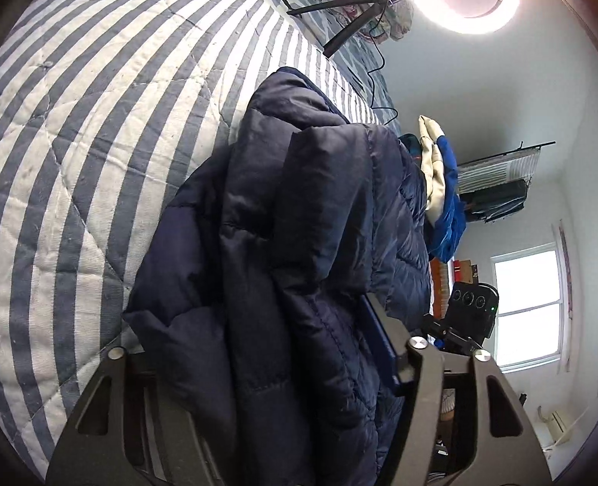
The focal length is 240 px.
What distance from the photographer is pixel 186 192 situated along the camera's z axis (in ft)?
0.368

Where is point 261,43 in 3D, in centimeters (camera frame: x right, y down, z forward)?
(-4.2, -22.4, 19.4)

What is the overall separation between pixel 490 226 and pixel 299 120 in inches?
150.95

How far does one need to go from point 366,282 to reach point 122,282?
4.70 inches

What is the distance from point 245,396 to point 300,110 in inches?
5.90

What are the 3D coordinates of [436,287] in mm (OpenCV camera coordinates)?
(1115, 368, 1665)

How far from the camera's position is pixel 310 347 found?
9.3cm

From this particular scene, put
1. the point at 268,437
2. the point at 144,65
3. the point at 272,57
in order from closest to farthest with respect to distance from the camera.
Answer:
the point at 268,437, the point at 144,65, the point at 272,57

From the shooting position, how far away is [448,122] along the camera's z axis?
146.2 centimetres

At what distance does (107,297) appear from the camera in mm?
78

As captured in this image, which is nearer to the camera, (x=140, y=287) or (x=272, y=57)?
(x=140, y=287)

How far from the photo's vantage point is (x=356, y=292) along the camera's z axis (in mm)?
114

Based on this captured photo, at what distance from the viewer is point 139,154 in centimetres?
9.9

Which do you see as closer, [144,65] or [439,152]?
[144,65]

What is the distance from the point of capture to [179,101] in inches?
4.71

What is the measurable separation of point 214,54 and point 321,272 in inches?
7.66

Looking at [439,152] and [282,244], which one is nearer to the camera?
[282,244]

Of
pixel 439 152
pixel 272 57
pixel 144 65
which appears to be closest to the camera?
pixel 144 65

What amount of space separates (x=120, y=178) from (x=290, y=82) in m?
0.122

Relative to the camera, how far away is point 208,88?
13.9cm

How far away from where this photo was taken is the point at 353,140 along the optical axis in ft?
0.380

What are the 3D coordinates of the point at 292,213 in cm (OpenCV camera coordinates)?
(-0.3, -1.2, 9.9)
